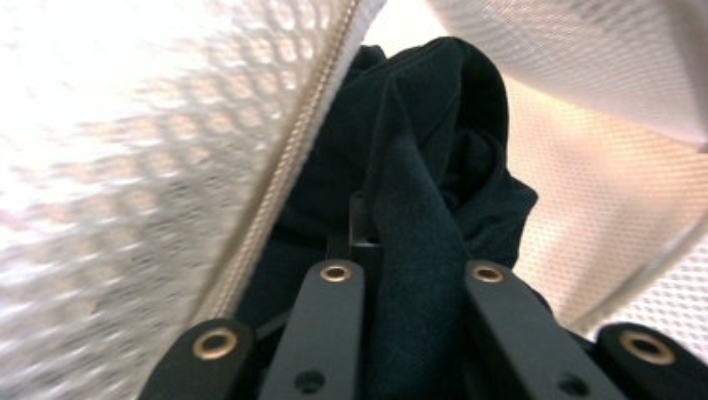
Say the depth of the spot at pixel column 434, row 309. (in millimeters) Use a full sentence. The spot at pixel column 434, row 309 has a depth from the camera of 69 millimeters.
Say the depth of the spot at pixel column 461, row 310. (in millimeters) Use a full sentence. The spot at pixel column 461, row 310 has a depth from the camera of 71 millimeters.
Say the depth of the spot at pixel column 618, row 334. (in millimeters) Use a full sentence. The spot at pixel column 618, row 334 has a depth from the camera of 56 millimeters.
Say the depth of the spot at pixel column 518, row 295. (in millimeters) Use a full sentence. The spot at pixel column 518, row 295 has a depth from the camera of 65 millimeters.
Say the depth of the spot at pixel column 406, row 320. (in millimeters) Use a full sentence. The spot at pixel column 406, row 320 has a depth from the camera of 68 millimeters.
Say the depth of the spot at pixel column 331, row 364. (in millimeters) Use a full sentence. The spot at pixel column 331, row 364 has a depth from the camera of 50 millimeters.
